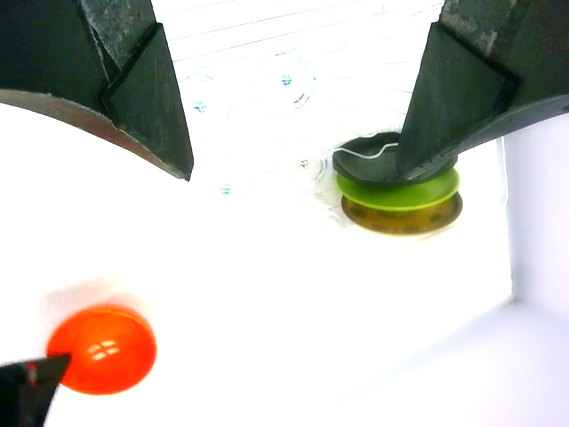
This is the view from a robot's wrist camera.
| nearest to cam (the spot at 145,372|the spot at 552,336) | spot at 145,372 |
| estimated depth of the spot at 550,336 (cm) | 59.2 |
